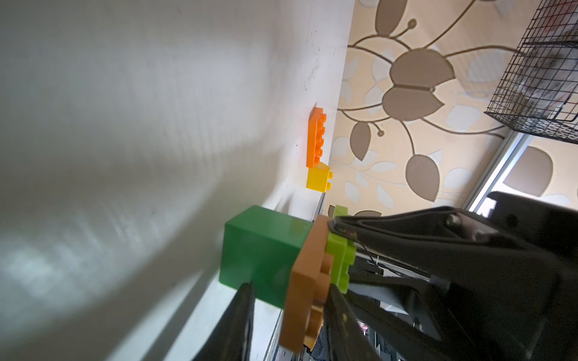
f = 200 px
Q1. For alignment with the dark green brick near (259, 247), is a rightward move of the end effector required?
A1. Nope

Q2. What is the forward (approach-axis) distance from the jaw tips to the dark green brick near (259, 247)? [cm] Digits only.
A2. 0.9

